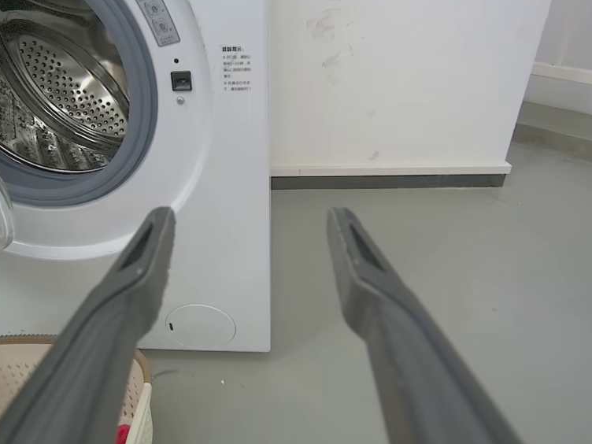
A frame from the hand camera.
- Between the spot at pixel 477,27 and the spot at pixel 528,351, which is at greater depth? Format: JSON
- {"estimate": "spot at pixel 477,27"}
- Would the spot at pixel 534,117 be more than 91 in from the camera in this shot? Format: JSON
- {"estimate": false}
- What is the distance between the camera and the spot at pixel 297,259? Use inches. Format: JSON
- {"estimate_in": 36.4}
